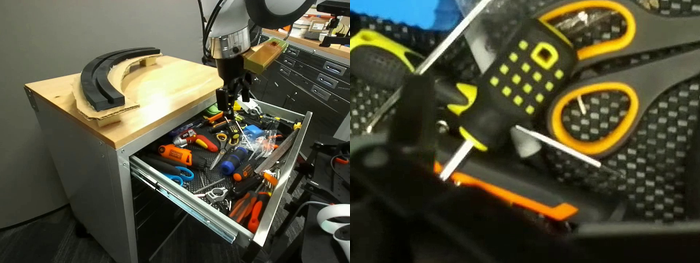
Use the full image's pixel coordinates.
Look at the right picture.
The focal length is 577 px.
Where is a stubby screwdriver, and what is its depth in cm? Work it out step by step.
Position in the image: (523, 81)
Edge pixels: (476, 86), (523, 123)
Size in pixels = sqrt((523 - 476)^2 + (123 - 86)^2) = 60 px
True size ≈ 3.0 cm
Depth = focal length * true size / size in pixels = 577 * 3.0 / 60 = 28.9 cm
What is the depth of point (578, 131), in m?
0.33
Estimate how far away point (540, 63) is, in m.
0.29
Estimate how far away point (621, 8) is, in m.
0.29
